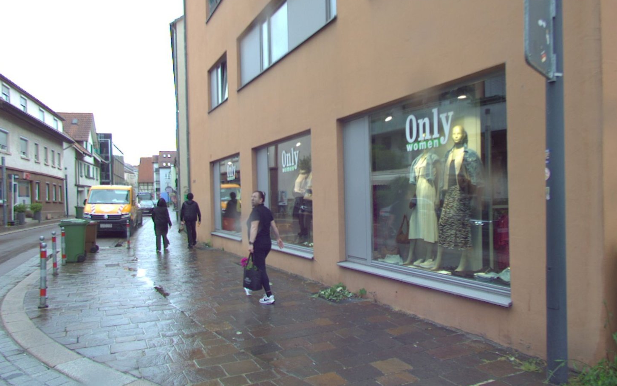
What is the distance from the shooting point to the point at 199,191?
14836mm

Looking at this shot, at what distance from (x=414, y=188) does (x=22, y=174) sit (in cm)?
2968

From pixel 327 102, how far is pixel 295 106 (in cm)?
115

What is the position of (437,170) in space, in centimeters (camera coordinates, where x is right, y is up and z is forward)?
(174, 30, 585)

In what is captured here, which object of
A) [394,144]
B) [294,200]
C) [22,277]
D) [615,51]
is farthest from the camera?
[294,200]

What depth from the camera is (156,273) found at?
12.5m

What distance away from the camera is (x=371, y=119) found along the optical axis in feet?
20.3

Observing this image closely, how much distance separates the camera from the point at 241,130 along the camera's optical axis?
35.2 ft

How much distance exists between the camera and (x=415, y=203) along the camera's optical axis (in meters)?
7.35

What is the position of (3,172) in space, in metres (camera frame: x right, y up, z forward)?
(-17.60, 1.12, 23.46)

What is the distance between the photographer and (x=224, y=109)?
473 inches

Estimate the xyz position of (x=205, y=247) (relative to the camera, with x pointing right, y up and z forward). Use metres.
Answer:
(-3.33, -1.71, 13.42)

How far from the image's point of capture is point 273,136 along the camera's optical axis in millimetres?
8898

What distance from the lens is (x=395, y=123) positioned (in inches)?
264

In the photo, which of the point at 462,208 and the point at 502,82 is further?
the point at 462,208

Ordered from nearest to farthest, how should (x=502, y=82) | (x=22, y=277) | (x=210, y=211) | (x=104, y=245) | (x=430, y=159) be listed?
(x=502, y=82), (x=430, y=159), (x=22, y=277), (x=210, y=211), (x=104, y=245)

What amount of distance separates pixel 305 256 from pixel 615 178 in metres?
5.10

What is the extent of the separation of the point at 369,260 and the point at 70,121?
49887 millimetres

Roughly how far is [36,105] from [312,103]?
31.5 meters

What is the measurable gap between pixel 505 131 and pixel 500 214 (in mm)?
1923

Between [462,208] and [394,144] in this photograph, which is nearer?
[462,208]

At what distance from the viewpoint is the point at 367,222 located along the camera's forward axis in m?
6.26

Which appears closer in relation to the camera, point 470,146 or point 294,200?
point 470,146
